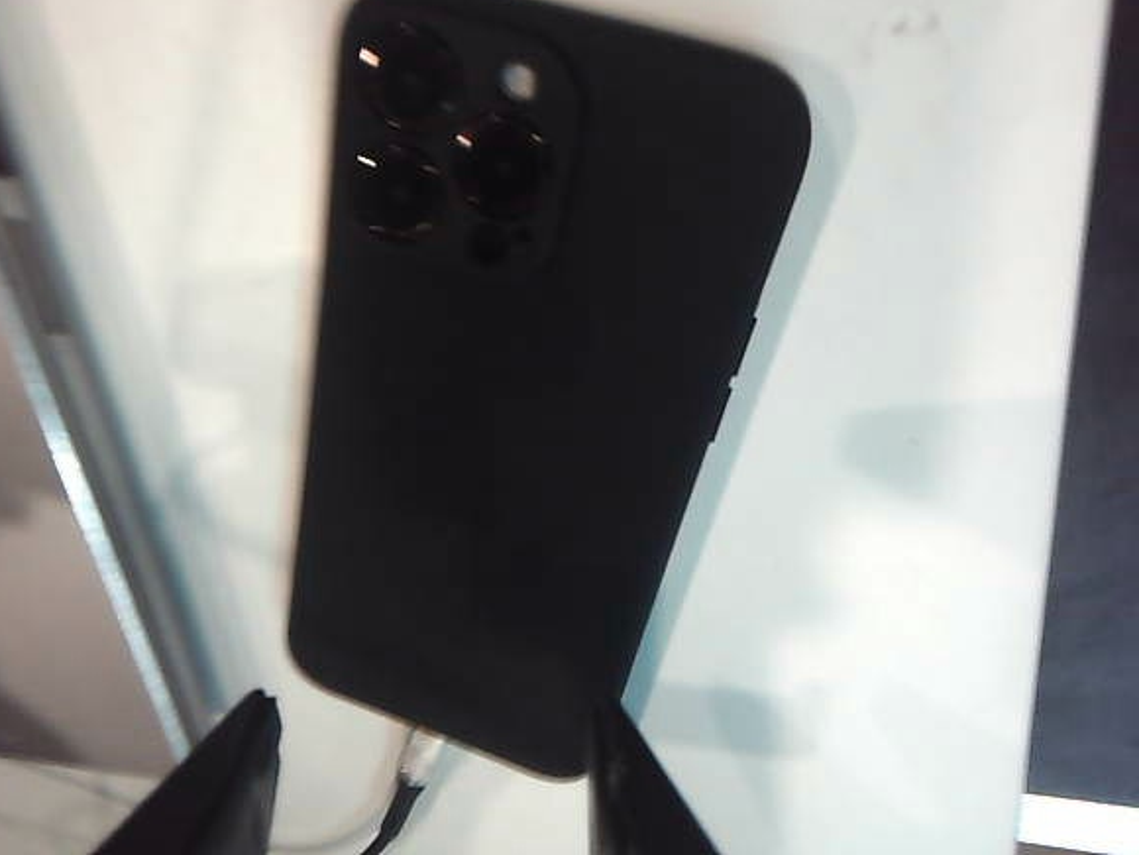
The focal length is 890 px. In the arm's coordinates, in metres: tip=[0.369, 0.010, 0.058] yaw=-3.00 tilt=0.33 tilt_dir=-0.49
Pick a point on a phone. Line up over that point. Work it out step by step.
Phone: pixel (541, 386)
Going straight down, the gripper lands at: (599, 428)
Offset right in the image ≈ -0.012 m
Offset up in the image ≈ 0.008 m
Image right, in the arm's axes = (cos(yaw), sin(yaw)) = (cos(-3.00), sin(-3.00)) = (-0.990, -0.141)
Image up, in the arm's axes = (-sin(yaw), cos(yaw)) = (0.141, -0.990)
Move = offset right × image right + offset up × image up = -0.012 × (-0.990, -0.141) + 0.008 × (0.141, -0.990) = (0.013, -0.006) m
Goal = tip + move = (0.369, 0.010) + (0.013, -0.006) = (0.382, 0.004) m
Length of the move = √(0.013² + (-0.006)²) = 0.014 m
Lined up to begin with (within 0.02 m)? 0.014 < 0.02, so yes
